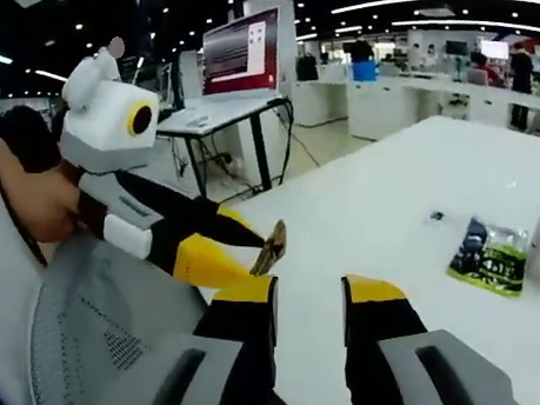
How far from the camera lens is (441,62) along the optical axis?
3.951 metres

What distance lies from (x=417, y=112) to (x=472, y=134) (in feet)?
7.672

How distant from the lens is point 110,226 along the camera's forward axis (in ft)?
0.432

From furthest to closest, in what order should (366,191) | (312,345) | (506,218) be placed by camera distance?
(366,191) > (506,218) > (312,345)

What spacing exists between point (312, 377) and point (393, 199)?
0.364m

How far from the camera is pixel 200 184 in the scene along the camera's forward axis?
1.641 meters

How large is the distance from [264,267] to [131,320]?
267 mm

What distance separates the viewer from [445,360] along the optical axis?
0.131ft

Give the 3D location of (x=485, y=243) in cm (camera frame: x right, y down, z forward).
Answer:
(32.1, 7.7, 27.2)

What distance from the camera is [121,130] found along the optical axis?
0.150 metres

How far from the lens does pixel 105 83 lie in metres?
0.128

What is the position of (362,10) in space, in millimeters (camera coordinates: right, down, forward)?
(2017, -4430, 4182)

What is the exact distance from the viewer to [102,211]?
0.132 meters

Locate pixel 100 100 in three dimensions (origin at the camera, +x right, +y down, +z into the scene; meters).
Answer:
(-0.117, -0.061, 0.128)

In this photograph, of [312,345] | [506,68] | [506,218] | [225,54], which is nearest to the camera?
[312,345]

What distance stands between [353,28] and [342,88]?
2434 mm

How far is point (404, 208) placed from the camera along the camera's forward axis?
0.410m

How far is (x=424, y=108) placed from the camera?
8.569 ft

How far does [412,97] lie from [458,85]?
0.706 metres

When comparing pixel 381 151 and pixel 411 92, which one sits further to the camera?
pixel 411 92

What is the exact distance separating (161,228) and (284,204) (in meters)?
0.368

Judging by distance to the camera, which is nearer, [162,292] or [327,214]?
[162,292]

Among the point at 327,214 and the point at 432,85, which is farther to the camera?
the point at 432,85
